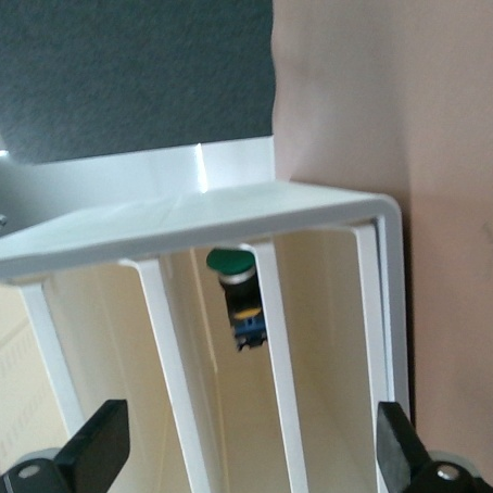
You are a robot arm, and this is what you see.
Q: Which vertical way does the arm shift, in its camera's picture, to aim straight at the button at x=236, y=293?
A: Up
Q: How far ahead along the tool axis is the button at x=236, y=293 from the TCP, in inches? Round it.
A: 6 inches
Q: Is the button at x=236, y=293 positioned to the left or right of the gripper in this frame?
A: Left
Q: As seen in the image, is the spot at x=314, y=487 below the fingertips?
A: Yes
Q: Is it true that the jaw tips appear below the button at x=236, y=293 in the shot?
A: Yes
